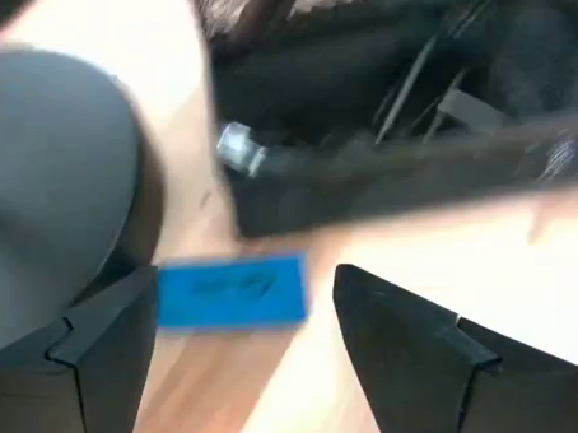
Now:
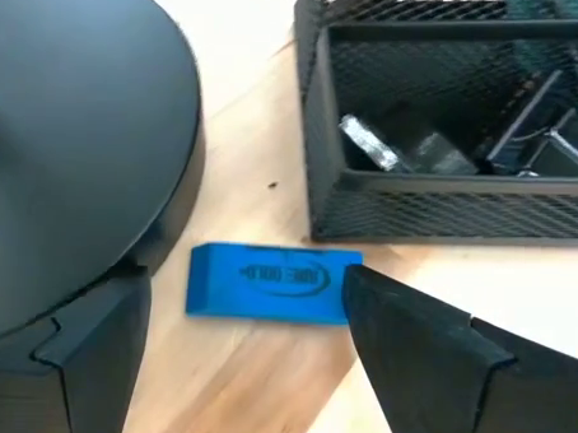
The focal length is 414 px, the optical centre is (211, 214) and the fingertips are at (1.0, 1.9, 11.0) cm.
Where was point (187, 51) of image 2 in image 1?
[124, 101]
